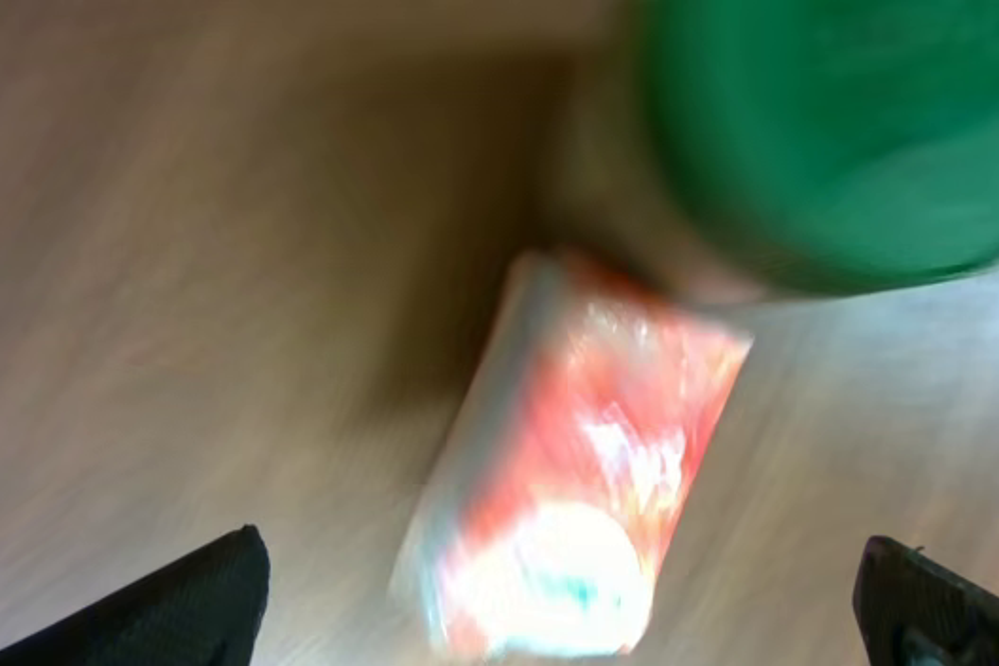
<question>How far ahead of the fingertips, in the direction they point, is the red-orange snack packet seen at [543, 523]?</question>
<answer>approximately 30 millimetres</answer>
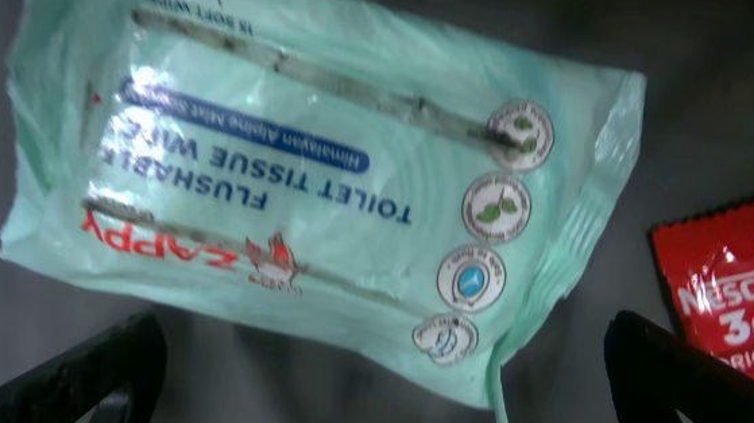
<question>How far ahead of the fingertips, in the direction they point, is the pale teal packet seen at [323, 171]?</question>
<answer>approximately 5 millimetres</answer>
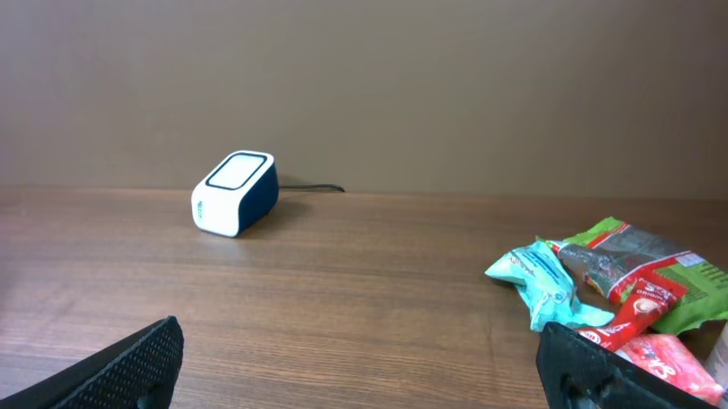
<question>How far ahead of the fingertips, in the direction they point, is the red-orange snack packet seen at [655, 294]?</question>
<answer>approximately 188 millimetres</answer>
